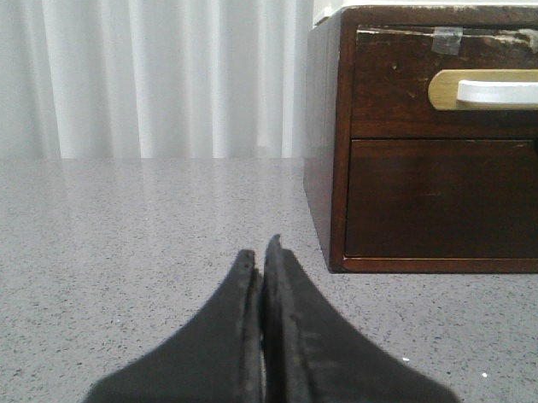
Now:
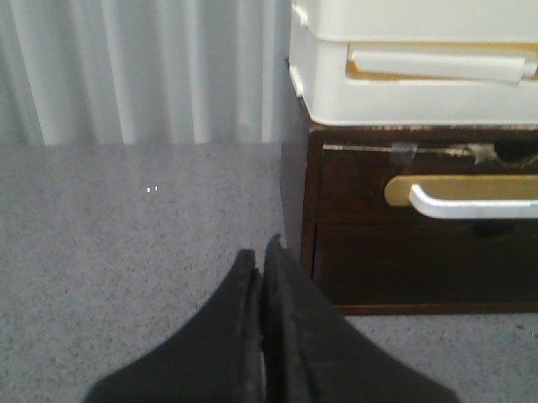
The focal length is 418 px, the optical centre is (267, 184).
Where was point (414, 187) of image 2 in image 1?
[463, 81]
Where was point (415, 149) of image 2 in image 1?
[461, 34]
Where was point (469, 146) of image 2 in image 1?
[521, 31]
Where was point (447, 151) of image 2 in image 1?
[497, 37]
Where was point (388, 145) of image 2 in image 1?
[429, 30]
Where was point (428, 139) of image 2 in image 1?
[474, 23]
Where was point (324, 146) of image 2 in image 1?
[358, 30]
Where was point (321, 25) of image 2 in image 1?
out of view
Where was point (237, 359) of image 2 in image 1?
on the gripper
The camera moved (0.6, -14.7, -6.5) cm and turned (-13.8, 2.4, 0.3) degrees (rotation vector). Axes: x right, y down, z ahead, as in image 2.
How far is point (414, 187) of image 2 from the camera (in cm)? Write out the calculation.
Same point in image 1: (463, 81)
Lens distortion: small
With the camera's turn undone = (463, 81) rotated by (13.8, -2.4, -0.3) degrees = (458, -33)
Disparity in y = -33 − 187 = -220 px
Pixels from centre = -33 − 184 = -217 px
Depth = (focal length × move down − pixels from centre × move ahead) / disparity = (418 × (-14.7) − (-217) × (-6.5)) / (-220) = (-6144.6 − 1410.5) / (-220) = -7555.1 / (-220) = 34.3 cm
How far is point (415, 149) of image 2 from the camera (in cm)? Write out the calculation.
Same point in image 1: (461, 34)
Lens distortion: small
With the camera's turn undone = (461, 34) rotated by (13.8, -2.4, -0.3) degrees = (462, -90)
Disparity in y = -90 − 149 = -239 px
Pixels from centre = -90 − 184 = -274 px
Depth = (focal length × move down − pixels from centre × move ahead) / disparity = (418 × (-14.7) − (-274) × (-6.5)) / (-239) = (-6144.6 − 1781) / (-239) = -7925.6 / (-239) = 33.2 cm
